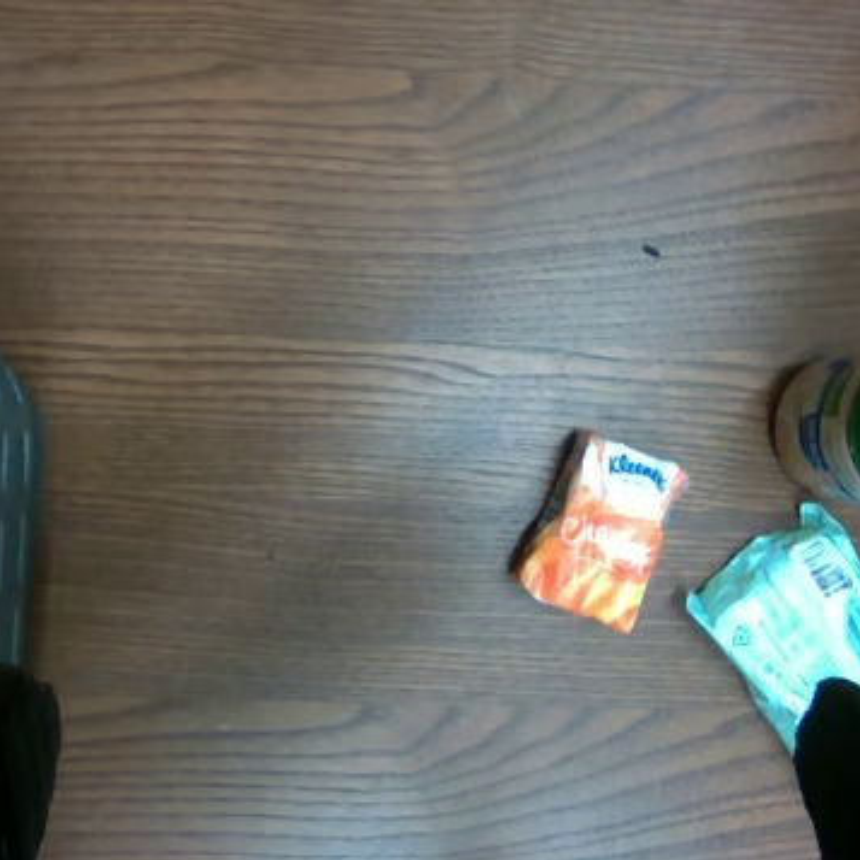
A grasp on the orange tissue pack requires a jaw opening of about five centimetres.
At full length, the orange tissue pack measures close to seven centimetres.
